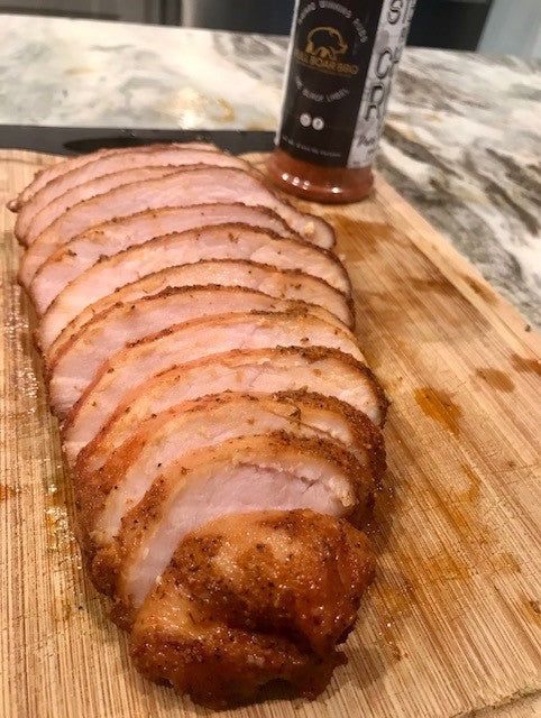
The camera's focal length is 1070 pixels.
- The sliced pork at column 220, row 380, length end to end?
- 113 mm
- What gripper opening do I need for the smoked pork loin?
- 114 mm
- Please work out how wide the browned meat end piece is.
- 84 mm
